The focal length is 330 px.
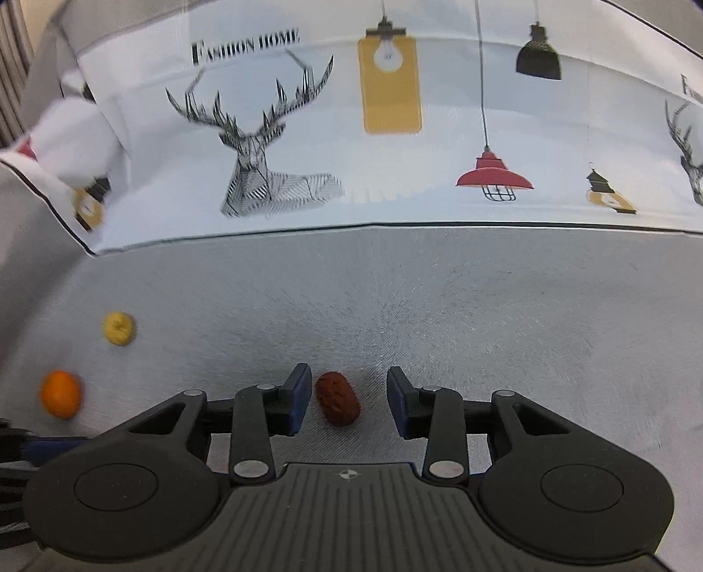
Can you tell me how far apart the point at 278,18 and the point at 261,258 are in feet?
0.882

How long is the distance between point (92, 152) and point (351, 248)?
13.53 inches

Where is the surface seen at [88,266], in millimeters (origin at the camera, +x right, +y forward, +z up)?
(-303, 294, 25)

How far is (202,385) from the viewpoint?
0.659 feet

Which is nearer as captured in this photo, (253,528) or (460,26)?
(253,528)

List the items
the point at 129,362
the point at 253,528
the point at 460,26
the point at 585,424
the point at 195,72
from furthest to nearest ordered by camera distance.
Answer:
the point at 195,72, the point at 460,26, the point at 129,362, the point at 585,424, the point at 253,528

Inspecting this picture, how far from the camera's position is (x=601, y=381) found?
16.8 cm

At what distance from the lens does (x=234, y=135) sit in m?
0.338

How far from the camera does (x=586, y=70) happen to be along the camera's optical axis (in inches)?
9.64

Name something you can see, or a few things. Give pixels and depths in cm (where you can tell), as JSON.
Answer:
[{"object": "raised white cloth band", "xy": [397, 130]}, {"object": "dark red date", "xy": [337, 398], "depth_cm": 17.8}]

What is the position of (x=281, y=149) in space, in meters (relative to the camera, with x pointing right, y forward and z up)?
(-0.076, 0.337, 0.149)

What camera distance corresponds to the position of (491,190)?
0.295 metres

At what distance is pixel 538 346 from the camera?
0.193 metres

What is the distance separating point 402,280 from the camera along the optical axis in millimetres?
240

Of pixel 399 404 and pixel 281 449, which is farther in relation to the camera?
pixel 281 449

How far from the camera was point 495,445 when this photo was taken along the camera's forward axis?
0.076 m

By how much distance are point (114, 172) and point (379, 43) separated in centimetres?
35.1

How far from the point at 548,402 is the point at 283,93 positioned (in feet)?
1.233
